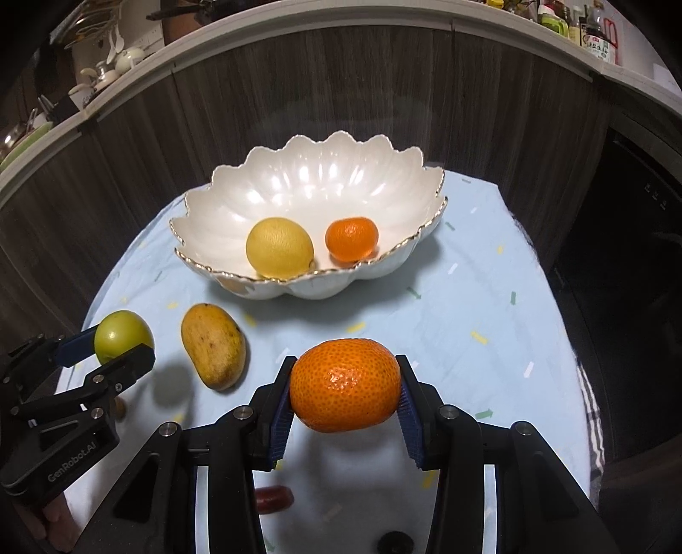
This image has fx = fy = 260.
foreground pick, point (232, 99) vs point (553, 359)	point (553, 359)
range to point (536, 186) (inches)	18.8
range to point (201, 289) (inches)	9.6
deeper of point (244, 327) and point (327, 508)	point (244, 327)
depth reading for point (274, 411) (inches)	3.0
distance between point (232, 99) and point (553, 359) (inches)	26.0
